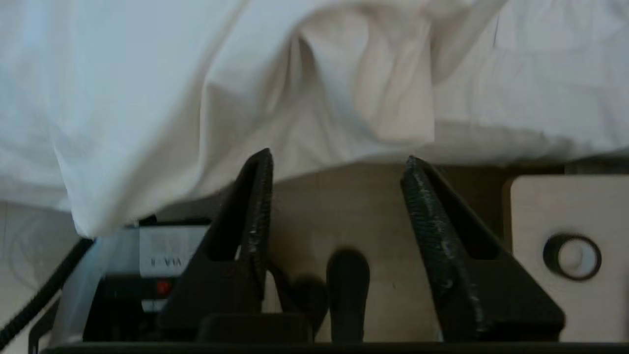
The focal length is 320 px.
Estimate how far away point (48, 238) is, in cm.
85.4
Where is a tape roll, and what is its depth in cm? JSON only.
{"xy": [573, 259], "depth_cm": 36.7}
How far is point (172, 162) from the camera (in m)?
0.261
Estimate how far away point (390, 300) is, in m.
0.901
